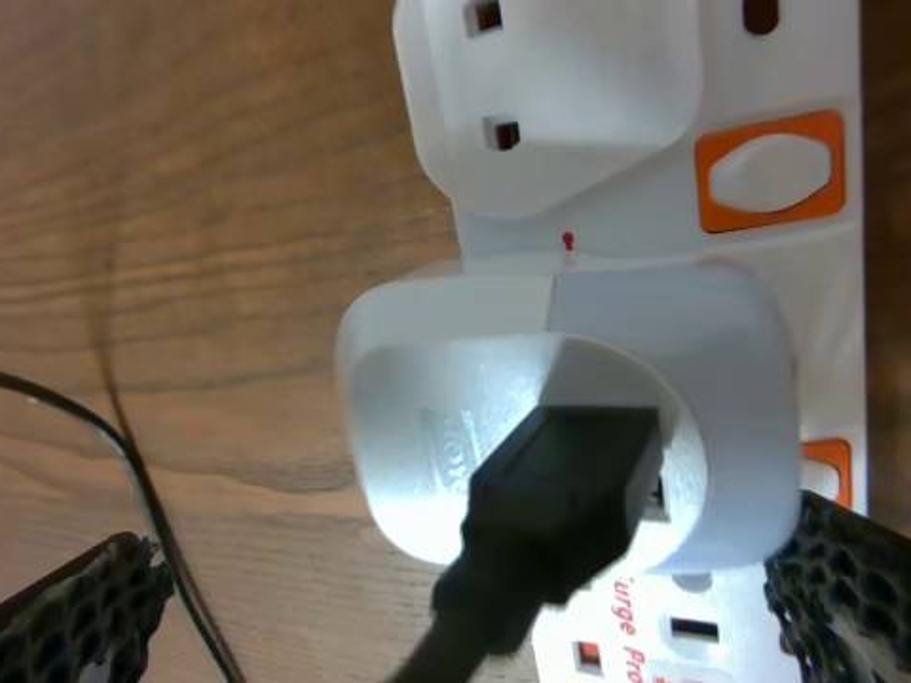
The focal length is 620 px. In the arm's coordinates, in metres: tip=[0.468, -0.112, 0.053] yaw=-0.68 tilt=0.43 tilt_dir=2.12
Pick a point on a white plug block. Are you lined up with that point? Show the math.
White plug block: pixel (551, 84)
Going straight down, the gripper lands at: (448, 549)
Error right in the picture ~ 0.007 m
Error up in the picture ~ 0.071 m
Picture right, in the arm's axes = (cos(yaw), sin(yaw)) = (cos(-0.68), sin(-0.68)) = (0.778, -0.629)
Picture up, in the arm's axes = (-sin(yaw), cos(yaw)) = (0.629, 0.778)
Move = error right * picture right + error up * picture up = 0.007 * (0.778, -0.629) + 0.071 * (0.629, 0.778) = (0.050, 0.051) m
New position = tip + move = (0.468, -0.112) + (0.050, 0.051) = (0.518, -0.061) m
Distance to move = sqrt(0.050**2 + 0.051**2) = 0.071 m
Lined up (within 0.02 m)? 0.071 >= 0.02, so no
